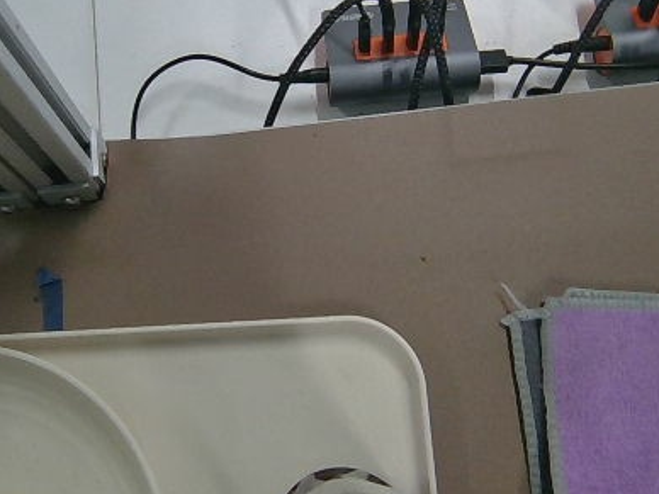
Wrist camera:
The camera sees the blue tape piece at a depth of 0.394 meters.
